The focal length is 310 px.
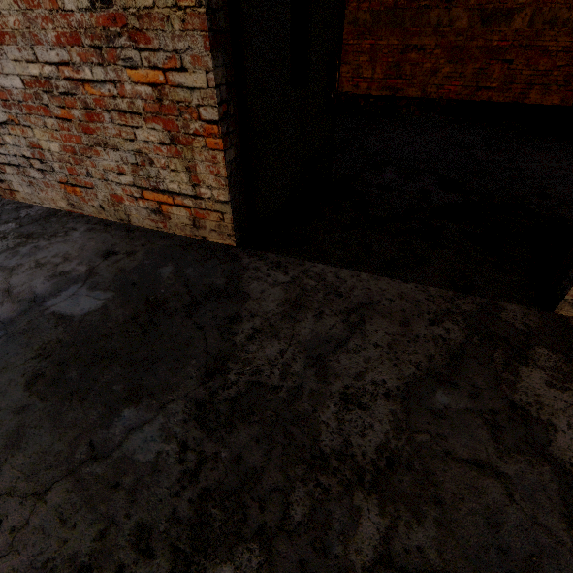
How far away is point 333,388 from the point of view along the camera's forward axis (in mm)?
1628

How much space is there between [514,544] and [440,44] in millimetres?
10580

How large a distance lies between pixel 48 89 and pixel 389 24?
759cm

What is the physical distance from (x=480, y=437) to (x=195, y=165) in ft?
8.17

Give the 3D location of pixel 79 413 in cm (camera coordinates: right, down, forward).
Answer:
(-103, 63, 153)

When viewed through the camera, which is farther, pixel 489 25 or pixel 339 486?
pixel 489 25

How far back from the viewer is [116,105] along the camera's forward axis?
2.35 m

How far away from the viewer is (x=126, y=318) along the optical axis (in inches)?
80.8

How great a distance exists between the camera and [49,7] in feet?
6.91

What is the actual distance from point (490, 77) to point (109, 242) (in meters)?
10.1

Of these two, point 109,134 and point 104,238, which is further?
point 104,238

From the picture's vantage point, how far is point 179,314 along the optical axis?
6.82ft

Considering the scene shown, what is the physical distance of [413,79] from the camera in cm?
881

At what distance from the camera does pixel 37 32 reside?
224 centimetres

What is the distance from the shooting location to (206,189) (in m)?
2.50

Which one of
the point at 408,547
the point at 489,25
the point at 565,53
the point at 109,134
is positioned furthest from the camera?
the point at 565,53

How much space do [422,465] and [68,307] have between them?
7.63ft

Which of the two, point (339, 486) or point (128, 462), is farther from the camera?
point (128, 462)

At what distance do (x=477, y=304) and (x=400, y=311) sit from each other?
1.82ft

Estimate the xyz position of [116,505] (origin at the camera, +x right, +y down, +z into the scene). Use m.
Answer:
(-0.68, 0.88, 1.22)

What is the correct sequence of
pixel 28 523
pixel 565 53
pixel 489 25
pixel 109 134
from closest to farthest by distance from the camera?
1. pixel 28 523
2. pixel 109 134
3. pixel 489 25
4. pixel 565 53

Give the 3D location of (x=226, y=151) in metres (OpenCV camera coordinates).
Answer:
(-0.43, -0.97, 2.29)

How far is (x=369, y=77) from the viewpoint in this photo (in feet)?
30.0
